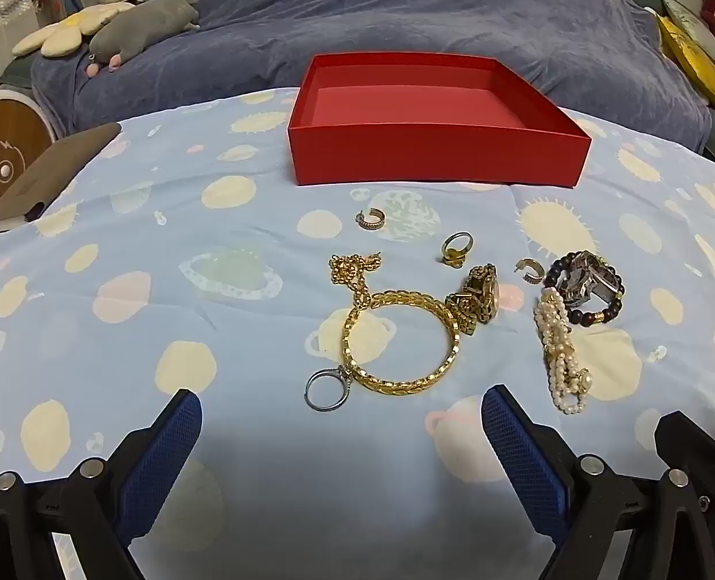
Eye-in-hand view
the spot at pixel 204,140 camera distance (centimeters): 33.0
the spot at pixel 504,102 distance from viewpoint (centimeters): 37.5
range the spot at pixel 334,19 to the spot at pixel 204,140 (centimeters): 74.8
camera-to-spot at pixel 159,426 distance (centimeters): 8.2
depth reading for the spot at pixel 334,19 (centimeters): 77.6
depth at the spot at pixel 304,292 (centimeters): 19.7
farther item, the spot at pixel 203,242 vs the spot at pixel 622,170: spot at pixel 622,170
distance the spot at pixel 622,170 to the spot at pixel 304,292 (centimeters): 35.8
